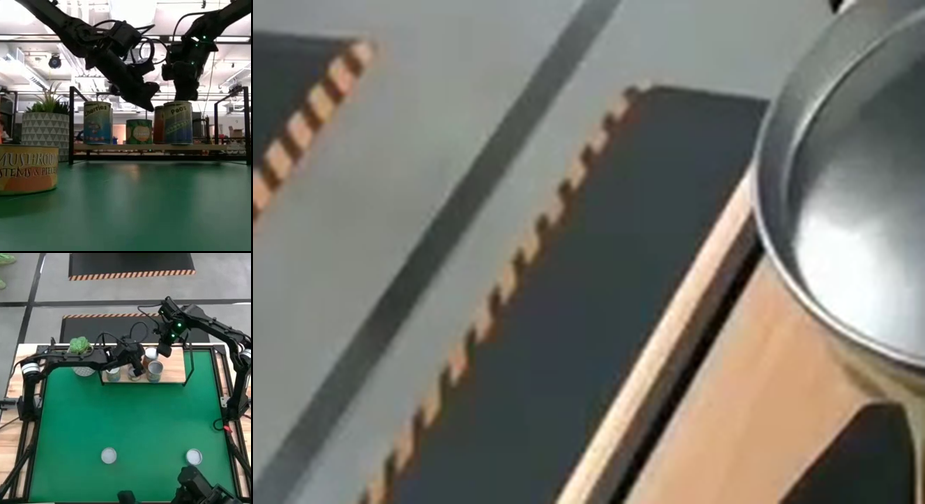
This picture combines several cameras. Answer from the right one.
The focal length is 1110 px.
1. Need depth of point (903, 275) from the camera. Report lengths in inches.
4.1 in
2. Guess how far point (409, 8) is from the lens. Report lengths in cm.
211.9 cm
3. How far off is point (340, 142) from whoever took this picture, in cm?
197.1 cm
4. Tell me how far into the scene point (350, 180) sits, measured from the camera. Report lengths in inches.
74.5 in
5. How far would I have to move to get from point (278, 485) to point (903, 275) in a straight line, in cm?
156.7 cm
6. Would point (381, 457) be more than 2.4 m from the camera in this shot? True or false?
false
